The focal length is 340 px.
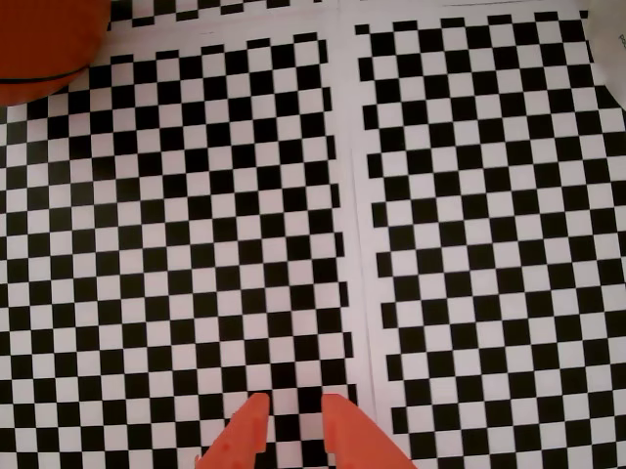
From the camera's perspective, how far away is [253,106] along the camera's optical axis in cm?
9.9

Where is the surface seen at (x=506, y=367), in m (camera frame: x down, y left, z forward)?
(0.037, -0.055, 0.097)

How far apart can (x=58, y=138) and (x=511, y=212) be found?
0.133 metres

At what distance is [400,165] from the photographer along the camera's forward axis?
97 millimetres

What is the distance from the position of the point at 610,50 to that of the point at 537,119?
0.98 inches

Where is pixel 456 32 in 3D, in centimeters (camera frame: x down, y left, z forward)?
(-5.9, -4.1, 9.7)

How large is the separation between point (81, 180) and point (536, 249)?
0.435ft

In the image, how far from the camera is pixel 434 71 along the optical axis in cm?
9.8

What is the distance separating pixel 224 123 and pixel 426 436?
10.8 cm

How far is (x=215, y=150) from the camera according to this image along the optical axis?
0.325 ft

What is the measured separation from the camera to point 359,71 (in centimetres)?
9.9

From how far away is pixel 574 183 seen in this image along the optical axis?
9.6cm

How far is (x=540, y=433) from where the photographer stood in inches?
3.81

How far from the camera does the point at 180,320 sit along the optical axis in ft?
0.325

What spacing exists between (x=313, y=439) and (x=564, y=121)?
116 millimetres

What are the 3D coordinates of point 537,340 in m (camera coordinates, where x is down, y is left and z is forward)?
(0.029, -0.064, 0.097)

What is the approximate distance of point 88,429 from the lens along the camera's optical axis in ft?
0.328

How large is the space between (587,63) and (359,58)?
66 mm
